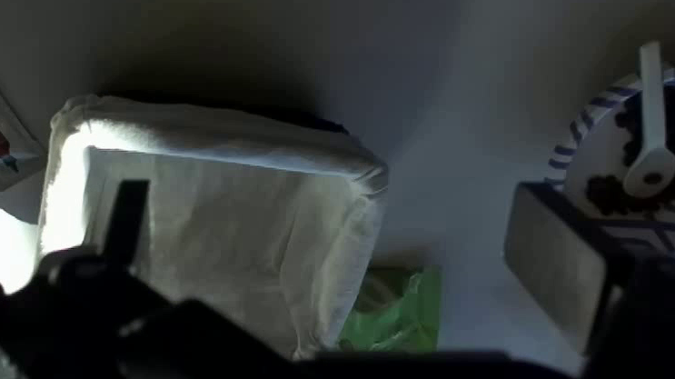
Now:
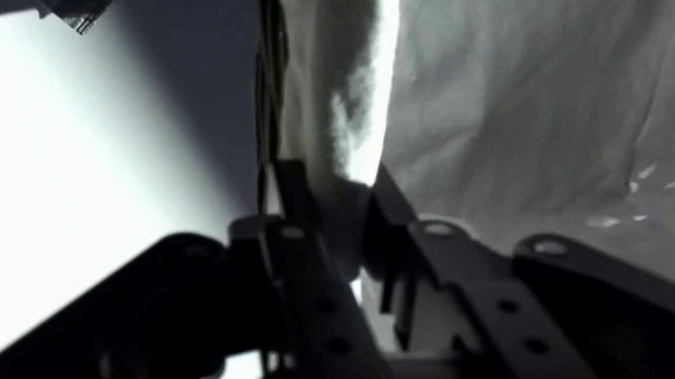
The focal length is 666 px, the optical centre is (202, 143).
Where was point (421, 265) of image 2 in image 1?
on the gripper
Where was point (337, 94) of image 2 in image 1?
moved
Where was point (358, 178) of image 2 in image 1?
moved
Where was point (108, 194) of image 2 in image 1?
out of view
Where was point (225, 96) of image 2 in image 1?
hidden
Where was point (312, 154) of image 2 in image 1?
moved
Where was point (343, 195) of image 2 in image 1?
moved
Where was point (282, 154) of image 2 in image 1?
moved
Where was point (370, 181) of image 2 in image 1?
moved
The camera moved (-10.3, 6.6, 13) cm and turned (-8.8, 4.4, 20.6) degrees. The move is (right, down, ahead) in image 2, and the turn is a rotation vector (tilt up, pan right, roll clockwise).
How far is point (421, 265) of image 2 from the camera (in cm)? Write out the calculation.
Same point in image 1: it moves with the camera, so can't triangulate
Depth by eye ≈ 11.8 cm
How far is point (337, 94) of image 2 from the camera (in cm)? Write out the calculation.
Same point in image 1: it moved, so can't triangulate
Depth by eye ≈ 14.5 cm
